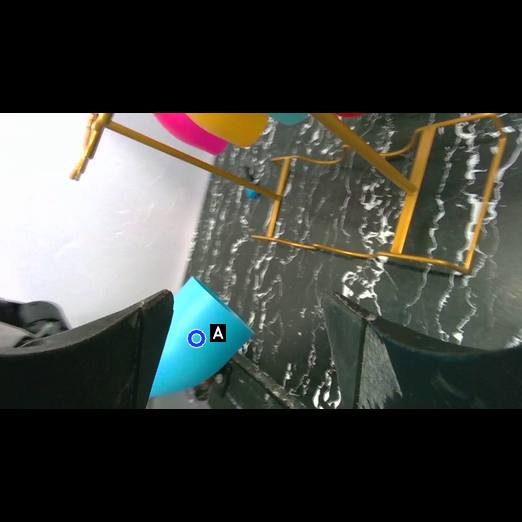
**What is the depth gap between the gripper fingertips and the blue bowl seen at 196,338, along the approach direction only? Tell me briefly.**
1.2 centimetres from the fingertips.

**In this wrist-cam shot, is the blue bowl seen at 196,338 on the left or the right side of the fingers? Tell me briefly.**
I'd say left.

